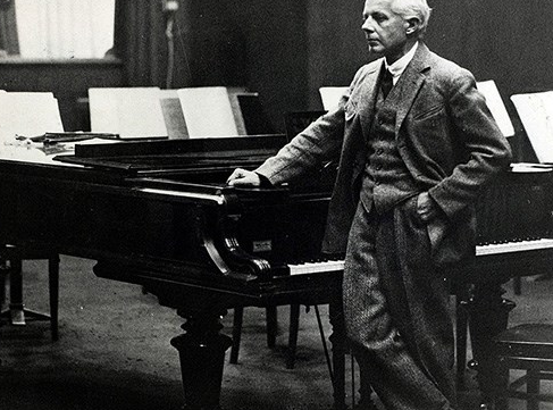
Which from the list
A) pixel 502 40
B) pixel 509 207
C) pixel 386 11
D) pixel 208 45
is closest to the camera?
pixel 386 11

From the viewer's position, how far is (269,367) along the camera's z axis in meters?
5.16

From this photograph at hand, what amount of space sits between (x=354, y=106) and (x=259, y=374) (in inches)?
77.3

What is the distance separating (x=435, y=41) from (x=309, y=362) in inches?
108

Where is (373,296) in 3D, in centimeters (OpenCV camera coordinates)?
(27, 26, 329)

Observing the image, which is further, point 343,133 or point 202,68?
point 202,68

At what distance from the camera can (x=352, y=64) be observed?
794 cm

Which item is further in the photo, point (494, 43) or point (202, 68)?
point (202, 68)

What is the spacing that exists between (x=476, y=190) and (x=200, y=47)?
611cm

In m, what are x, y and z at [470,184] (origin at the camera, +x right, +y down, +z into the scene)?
(0.53, -0.06, 3.21)

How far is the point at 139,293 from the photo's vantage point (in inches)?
279

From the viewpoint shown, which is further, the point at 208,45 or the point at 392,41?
the point at 208,45

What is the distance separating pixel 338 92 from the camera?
5.20 metres

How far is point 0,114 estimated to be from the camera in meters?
5.25

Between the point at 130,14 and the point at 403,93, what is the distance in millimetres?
5926

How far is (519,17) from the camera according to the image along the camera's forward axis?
690 cm

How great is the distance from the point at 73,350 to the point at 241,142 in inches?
56.5

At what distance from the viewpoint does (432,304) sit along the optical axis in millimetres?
3307

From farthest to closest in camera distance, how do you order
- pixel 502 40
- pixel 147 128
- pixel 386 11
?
pixel 502 40, pixel 147 128, pixel 386 11

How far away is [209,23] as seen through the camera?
9.04m

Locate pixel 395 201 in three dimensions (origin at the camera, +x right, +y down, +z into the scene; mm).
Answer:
(332, -9, 3244)

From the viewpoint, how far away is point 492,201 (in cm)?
408

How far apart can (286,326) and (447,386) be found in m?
2.82
